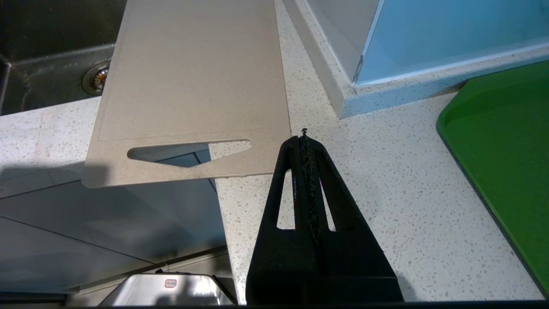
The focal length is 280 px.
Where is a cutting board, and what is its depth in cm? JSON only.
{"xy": [195, 91], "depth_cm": 37.2}
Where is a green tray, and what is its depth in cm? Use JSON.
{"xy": [492, 123], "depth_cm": 34.9}
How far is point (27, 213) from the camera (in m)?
0.40
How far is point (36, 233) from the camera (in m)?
0.48
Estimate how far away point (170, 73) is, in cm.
38.7
